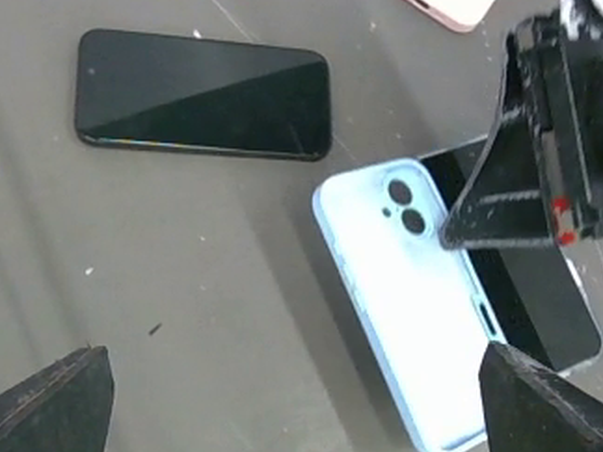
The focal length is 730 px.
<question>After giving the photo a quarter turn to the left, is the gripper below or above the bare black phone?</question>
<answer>above</answer>
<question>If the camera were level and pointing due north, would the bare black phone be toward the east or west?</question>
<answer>west</answer>
